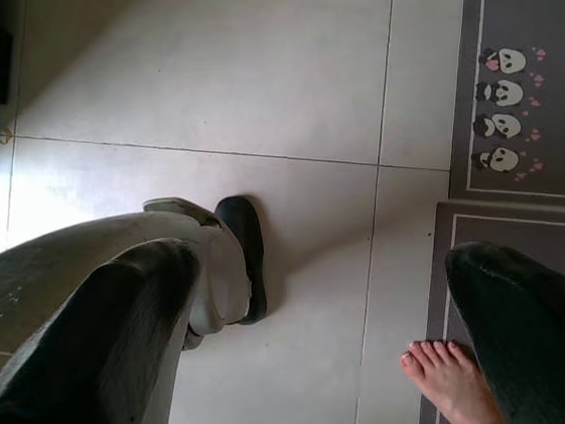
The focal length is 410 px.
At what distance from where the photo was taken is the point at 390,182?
24.10 inches

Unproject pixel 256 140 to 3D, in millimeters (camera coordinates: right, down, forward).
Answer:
(-40, -108, 624)

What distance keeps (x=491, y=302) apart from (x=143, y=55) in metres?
0.66

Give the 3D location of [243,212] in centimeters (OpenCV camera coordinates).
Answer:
(-5.8, 0.1, 60.9)

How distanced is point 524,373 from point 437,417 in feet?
2.09

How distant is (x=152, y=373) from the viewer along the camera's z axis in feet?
0.27

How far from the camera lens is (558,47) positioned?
592mm

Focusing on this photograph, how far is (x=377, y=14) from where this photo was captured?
2.012 feet

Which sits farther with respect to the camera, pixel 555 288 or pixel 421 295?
pixel 421 295

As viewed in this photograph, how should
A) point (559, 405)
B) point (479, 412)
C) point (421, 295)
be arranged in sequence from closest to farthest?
point (559, 405)
point (479, 412)
point (421, 295)

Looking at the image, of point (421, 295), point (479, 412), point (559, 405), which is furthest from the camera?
point (421, 295)

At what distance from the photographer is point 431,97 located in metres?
0.61

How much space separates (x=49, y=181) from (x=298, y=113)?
0.41m

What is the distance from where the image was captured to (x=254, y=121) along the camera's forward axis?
62.3 centimetres

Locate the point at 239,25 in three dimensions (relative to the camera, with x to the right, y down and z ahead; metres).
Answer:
(-0.065, -0.282, 0.621)

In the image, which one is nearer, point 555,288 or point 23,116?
point 555,288

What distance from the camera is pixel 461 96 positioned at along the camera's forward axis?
0.60m

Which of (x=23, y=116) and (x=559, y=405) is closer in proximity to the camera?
(x=559, y=405)

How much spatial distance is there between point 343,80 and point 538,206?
34.1 centimetres

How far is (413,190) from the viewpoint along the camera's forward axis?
60.8 centimetres

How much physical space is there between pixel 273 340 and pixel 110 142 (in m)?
0.40

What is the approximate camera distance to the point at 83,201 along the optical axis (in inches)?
25.36

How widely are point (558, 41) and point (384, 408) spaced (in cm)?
60.8
